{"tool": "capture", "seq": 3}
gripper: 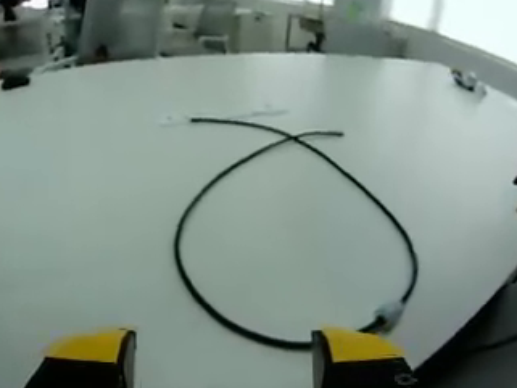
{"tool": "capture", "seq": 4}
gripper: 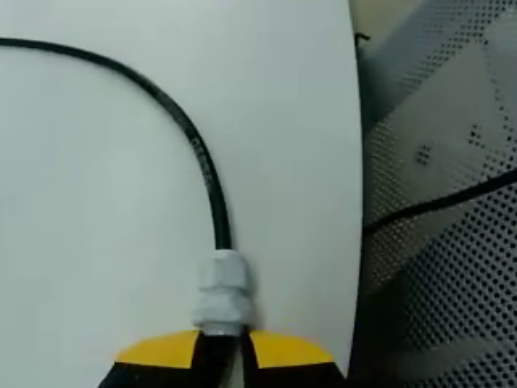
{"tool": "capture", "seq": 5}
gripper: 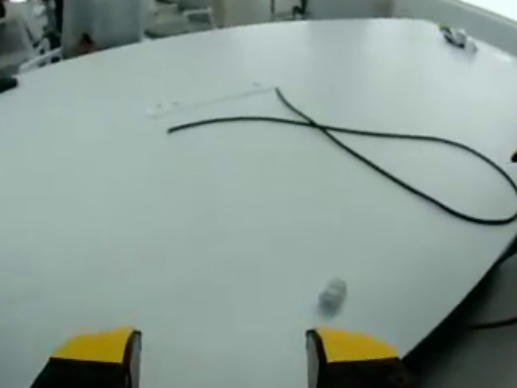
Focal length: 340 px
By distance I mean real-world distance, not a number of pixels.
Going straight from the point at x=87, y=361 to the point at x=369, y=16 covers 192.7 cm.
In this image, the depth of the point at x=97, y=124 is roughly 60.4 cm.
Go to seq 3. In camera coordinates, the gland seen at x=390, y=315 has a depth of 29.7 cm.
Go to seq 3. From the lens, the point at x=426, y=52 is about 225.0 cm away.
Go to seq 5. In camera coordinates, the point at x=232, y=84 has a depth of 75.4 cm.
